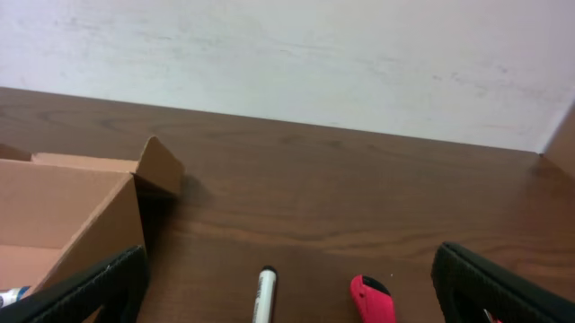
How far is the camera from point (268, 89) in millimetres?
589

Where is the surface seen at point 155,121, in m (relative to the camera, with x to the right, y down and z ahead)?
(-0.246, -0.074, 0.555)

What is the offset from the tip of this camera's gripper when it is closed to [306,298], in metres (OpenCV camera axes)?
(0.021, 0.095, 0.177)

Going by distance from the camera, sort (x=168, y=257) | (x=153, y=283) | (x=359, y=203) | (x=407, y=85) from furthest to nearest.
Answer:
(x=407, y=85)
(x=359, y=203)
(x=168, y=257)
(x=153, y=283)

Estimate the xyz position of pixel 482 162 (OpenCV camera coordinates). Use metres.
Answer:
(0.385, 0.005, 0.565)

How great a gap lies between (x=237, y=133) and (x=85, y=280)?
48.7cm

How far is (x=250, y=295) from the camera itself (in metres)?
0.27

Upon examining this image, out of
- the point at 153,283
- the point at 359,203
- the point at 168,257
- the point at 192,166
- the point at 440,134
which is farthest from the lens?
the point at 440,134

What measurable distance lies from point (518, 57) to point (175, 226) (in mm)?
657

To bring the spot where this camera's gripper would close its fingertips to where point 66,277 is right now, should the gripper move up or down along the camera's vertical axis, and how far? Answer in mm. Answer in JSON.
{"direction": "down", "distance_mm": 31}

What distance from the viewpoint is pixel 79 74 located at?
587mm

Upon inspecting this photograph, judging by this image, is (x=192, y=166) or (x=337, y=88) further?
(x=337, y=88)

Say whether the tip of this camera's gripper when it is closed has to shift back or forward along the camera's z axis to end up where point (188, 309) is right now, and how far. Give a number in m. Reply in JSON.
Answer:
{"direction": "forward", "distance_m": 0.155}

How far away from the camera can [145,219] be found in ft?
1.10

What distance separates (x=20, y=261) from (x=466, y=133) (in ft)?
2.43

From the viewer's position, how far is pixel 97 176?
0.24m

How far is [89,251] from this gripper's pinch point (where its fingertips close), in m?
0.15

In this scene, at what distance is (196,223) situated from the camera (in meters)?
0.34

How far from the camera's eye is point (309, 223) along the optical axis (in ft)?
1.19

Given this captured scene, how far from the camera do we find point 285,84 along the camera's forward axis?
583 millimetres

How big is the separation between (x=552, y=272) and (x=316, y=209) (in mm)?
281

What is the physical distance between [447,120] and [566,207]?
0.793 ft

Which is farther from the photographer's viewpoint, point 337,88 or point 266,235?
point 337,88

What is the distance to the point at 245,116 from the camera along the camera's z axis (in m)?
0.62

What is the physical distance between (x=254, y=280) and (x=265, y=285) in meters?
0.02

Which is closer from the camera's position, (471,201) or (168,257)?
(168,257)

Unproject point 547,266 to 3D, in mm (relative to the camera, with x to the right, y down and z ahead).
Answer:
(312, 127, 343)
